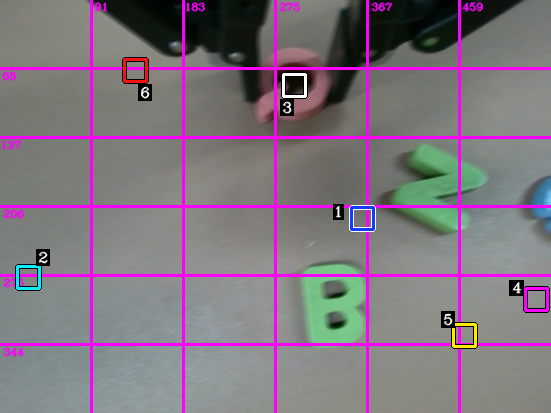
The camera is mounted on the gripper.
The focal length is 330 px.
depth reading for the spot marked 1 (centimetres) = 14.5
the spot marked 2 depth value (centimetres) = 14.3
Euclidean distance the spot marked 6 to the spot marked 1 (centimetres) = 12.9
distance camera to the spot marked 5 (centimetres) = 13.4
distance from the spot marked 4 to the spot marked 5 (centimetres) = 3.4
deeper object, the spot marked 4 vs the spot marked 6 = spot marked 6
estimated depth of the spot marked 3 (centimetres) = 15.5
